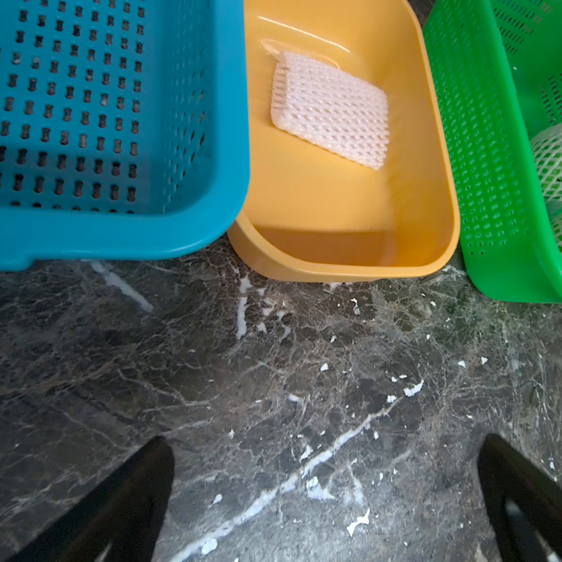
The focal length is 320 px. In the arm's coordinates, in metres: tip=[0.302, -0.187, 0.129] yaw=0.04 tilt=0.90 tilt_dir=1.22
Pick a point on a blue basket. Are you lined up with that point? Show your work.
Blue basket: pixel (67, 137)
Where the gripper would land, going straight down: (243, 421)
Gap right in the image ≈ -0.119 m
Gap up in the image ≈ 0.153 m
Image right, in the arm's axes = (cos(yaw), sin(yaw)) = (cos(0.04), sin(0.04)) = (0.999, 0.040)
Image up, in the arm's axes = (-sin(yaw), cos(yaw)) = (-0.040, 0.999)
Move = gap right × image right + gap up × image up = -0.119 × (0.999, 0.040) + 0.153 × (-0.040, 0.999) = (-0.125, 0.148) m
New position = tip + move = (0.302, -0.187) + (-0.125, 0.148) = (0.177, -0.039) m
Length of the move = √((-0.125)² + 0.148²) = 0.194 m
Lined up (within 0.02 m)? 0.194 ≥ 0.02, so no
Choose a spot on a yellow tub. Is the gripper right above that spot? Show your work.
Yellow tub: pixel (332, 221)
Where the gripper would land, going straight down: (243, 421)
Gap right in the image ≈ 0.059 m
Gap up in the image ≈ 0.137 m
Image right, in the arm's axes = (cos(yaw), sin(yaw)) = (cos(0.04), sin(0.04)) = (0.999, 0.040)
Image up, in the arm's axes = (-sin(yaw), cos(yaw)) = (-0.040, 0.999)
Move = gap right × image right + gap up × image up = 0.059 × (0.999, 0.040) + 0.137 × (-0.040, 0.999) = (0.053, 0.139) m
New position = tip + move = (0.302, -0.187) + (0.053, 0.139) = (0.355, -0.048) m
Length of the move = √(0.053² + 0.139²) = 0.149 m
Lined up (within 0.02 m)? 0.149 ≥ 0.02, so no
